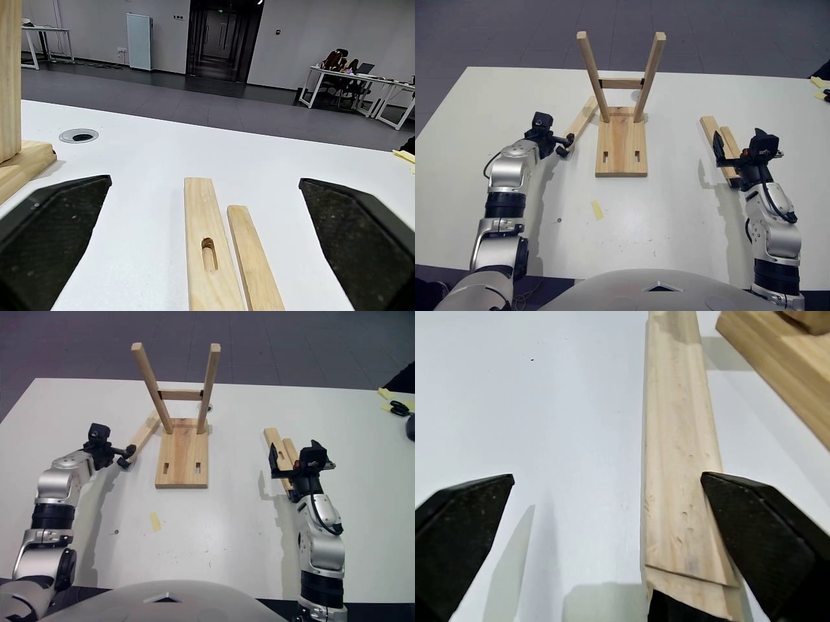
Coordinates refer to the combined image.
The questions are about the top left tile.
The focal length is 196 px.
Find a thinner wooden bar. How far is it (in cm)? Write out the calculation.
Location: (252, 259)
Opposite edges: (238, 264), (265, 255)
Apparent size = √((265 − 238)² + (264 − 255)²) = 28 px
Real size ≈ 2.5 cm
Distance = focal length × real size / apparent size = 196 × 2.5 / 28 = 17.5 cm
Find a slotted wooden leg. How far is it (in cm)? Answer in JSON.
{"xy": [207, 259], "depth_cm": 16.1}
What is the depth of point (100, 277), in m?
0.152
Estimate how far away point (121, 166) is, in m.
0.281
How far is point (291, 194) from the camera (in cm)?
28.3
